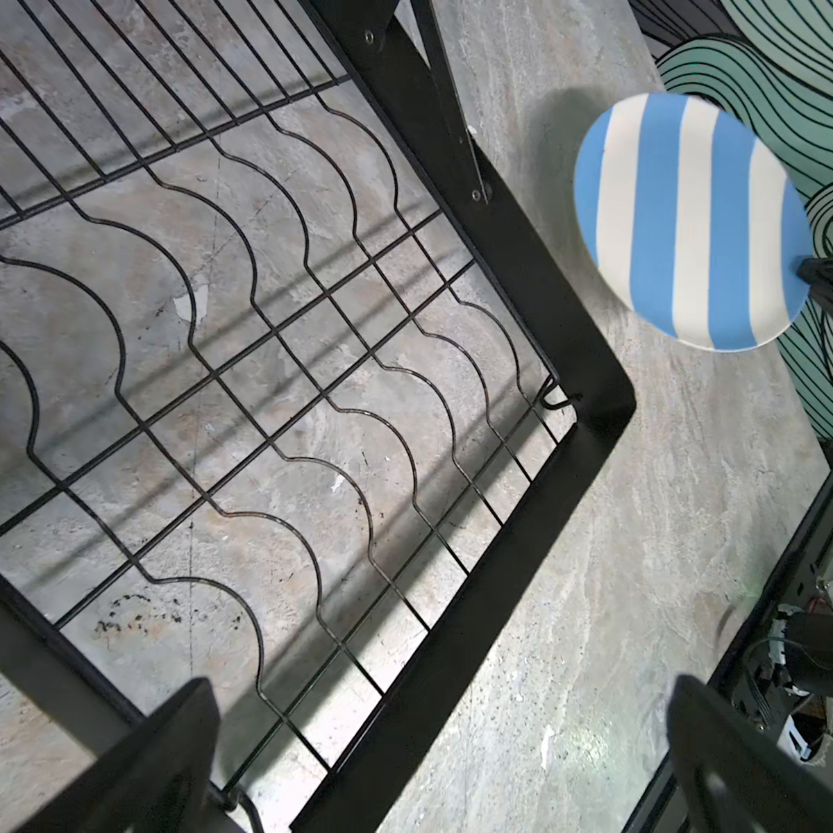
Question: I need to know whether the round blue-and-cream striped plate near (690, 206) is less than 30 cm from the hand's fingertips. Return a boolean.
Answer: False

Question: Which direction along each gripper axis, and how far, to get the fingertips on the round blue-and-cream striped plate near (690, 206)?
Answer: Right: 20.0 cm, then up: 6.6 cm, then forward: 34.9 cm

